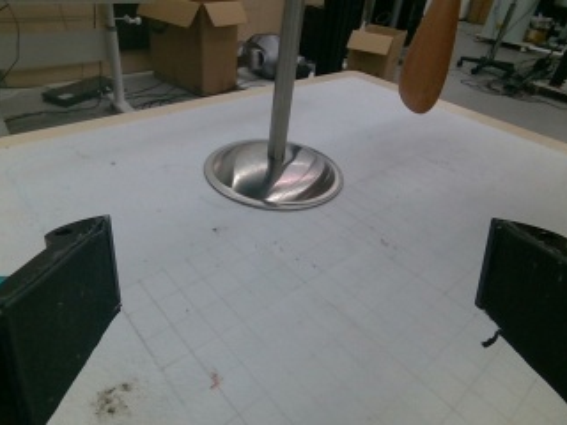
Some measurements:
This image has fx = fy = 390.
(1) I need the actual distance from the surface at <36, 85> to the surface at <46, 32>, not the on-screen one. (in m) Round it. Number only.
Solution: 0.62
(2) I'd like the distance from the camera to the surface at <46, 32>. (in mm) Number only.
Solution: 1682
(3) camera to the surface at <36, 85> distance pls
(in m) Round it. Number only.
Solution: 2.17
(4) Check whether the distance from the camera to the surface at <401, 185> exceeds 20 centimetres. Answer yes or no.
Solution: yes
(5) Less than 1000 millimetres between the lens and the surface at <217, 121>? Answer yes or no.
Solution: yes
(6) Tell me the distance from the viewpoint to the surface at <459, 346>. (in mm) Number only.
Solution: 262
